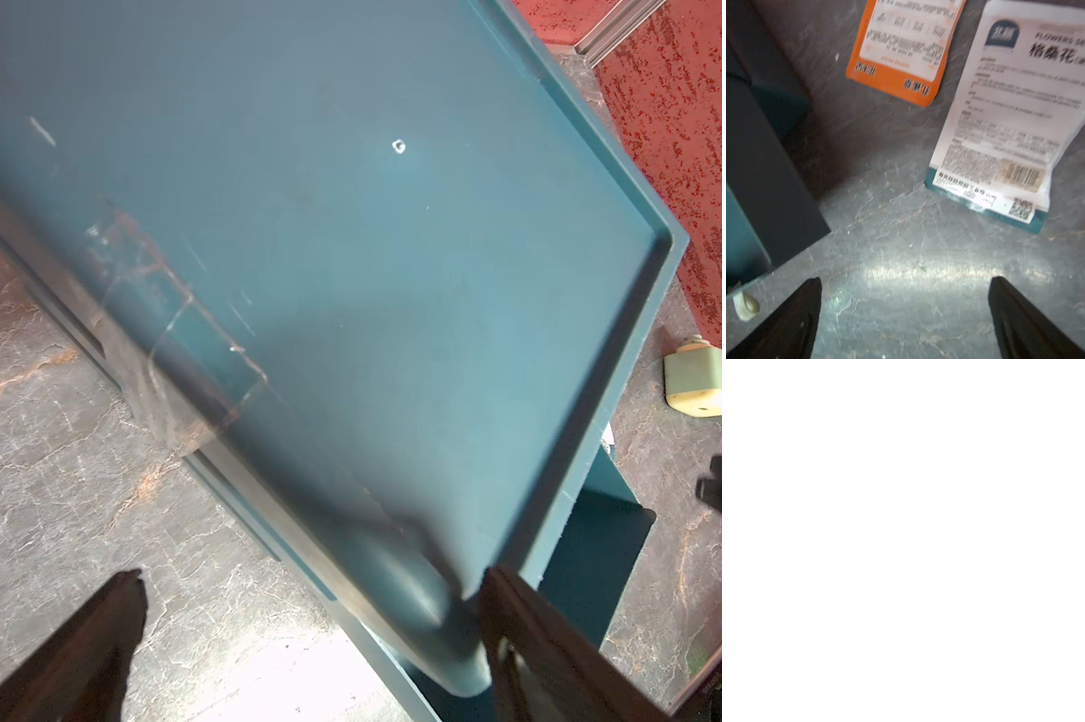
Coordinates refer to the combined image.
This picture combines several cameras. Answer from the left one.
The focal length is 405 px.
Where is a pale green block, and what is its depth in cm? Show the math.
Position in the image: (707, 381)
Endpoints: (705, 340), (712, 417)
Size in pixels = sqrt((712 - 705)^2 + (417 - 340)^2) = 77 px
Actual size ≈ 8.6 cm
Distance from the camera = focal length * actual size / size in pixels = 405 * 8.6 / 77 = 45.2 cm
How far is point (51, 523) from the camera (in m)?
0.256
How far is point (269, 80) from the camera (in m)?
0.112
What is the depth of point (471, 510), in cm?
10.9
